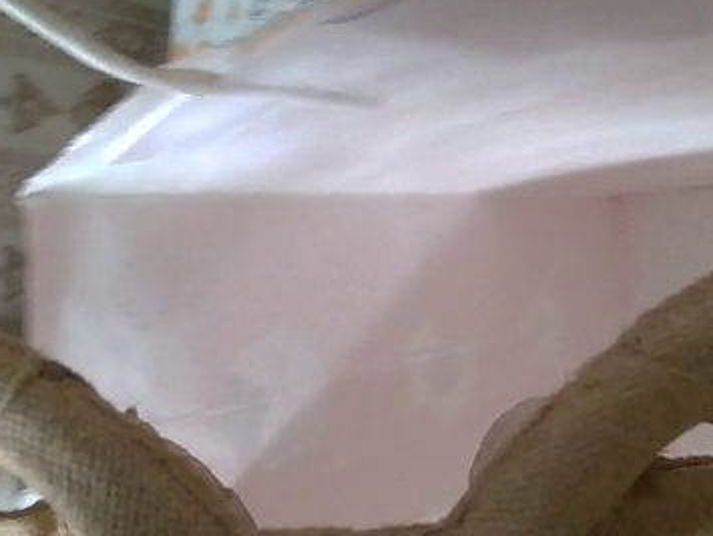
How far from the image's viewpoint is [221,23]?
61.2 cm

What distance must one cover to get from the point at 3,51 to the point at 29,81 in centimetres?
3.0

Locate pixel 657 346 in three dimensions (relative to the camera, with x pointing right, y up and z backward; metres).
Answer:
(0.029, -0.008, -0.075)

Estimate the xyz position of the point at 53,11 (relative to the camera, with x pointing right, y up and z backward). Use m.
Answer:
(-0.253, 0.214, -0.666)

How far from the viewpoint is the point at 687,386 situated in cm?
7.4

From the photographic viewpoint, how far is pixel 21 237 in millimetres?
671

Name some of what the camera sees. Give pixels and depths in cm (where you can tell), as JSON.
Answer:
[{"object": "pulp carrier", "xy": [123, 472], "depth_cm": 6.9}, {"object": "paper bag", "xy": [382, 352]}]

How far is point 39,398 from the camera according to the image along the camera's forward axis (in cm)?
7.1

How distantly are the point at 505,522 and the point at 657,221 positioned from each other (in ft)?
1.019

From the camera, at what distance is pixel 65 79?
681 millimetres

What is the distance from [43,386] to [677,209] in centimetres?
32.6

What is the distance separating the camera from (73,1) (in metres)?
0.677

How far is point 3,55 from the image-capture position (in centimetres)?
64.4

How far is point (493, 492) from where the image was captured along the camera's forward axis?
7.1cm

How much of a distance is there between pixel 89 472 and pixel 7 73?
2.162 ft
